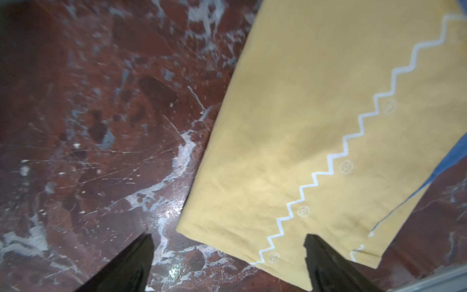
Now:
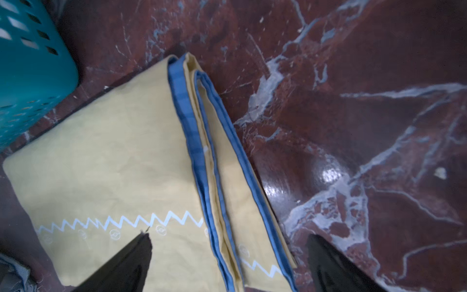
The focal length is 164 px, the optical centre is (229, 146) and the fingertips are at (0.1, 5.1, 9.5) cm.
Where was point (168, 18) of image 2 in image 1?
[85, 101]
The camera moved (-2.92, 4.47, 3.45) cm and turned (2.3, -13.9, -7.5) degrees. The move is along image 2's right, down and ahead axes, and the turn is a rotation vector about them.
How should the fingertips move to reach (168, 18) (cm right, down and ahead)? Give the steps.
In image 1: (85, 101)
Lens distortion: small
Corrected for the turn = (85, 101) rotated by (-2.3, 13.9, 7.5) degrees = (150, 101)
Disparity in y = 101 - 18 = 83 px
Pixels from centre = 101 - 146 = -45 px
Depth = (focal length × move down - pixels from centre × move ahead) / disparity = (164 × 4.47 - (-45) × 3.45) / 83 = (733.08 - (-155.25)) / 83 = 888.33 / 83 = 10.7 cm
Right of the camera ≈ -4.0 cm
Down from the camera ≈ -7.8 cm
From the fingertips = (right, down, depth) - fingertips = (-4.0, -7.8, 10.7) - (0.1, 5.1, 9.5) = (-4.1, -12.9, 1.2) cm
Would closing now pinch that exact spot? no
